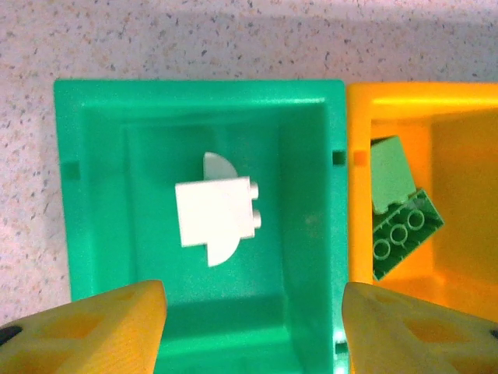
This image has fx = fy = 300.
Query: Working rightmost-first in the camera view, which should be grasped before the other, the green brick near (407, 225) or the white lego near (216, 216)?
Result: The green brick
Query: One statement says the green brick near (407, 225) is right of the image centre; another says it is left. Which should be rejected, the first or the second?
Result: The second
